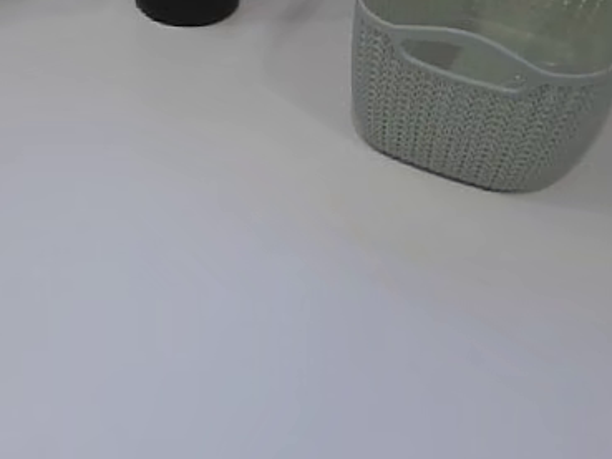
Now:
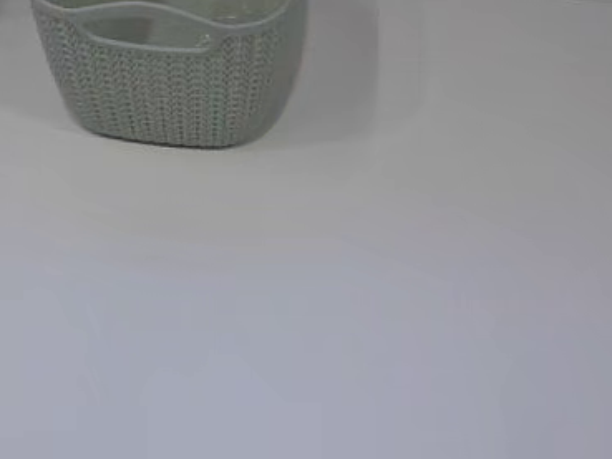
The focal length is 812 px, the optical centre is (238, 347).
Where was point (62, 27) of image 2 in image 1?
[378, 40]
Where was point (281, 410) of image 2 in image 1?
out of view
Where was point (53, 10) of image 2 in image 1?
[376, 22]
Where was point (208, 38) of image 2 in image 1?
[518, 80]
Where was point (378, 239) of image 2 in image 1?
out of view
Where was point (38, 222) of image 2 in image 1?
[298, 221]
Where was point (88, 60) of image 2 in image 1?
[393, 77]
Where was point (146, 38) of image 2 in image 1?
[453, 66]
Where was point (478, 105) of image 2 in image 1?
out of view
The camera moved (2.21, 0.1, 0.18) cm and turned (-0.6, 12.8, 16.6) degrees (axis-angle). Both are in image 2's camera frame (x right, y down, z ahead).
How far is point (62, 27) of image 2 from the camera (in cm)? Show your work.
Match in image 1: (378, 40)
Lens distortion: small
Without the rotation = (378, 40) rotated by (0.6, -12.8, -16.6) degrees = (103, 30)
Disparity in x = 103 - 62 = 41 px
Pixels from centre = 103 - 238 = -135 px
Depth = (focal length · move right - pixels from centre · move ahead) / disparity = (812 · 2.21 - (-135) · 0.18) / 41 = (1794.52 - (-24.3)) / 41 = 1818.82 / 41 = 44.4 cm
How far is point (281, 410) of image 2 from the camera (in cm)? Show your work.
Match in image 1: out of view, so can't triangulate
Estimated depth ≈ 39.6 cm
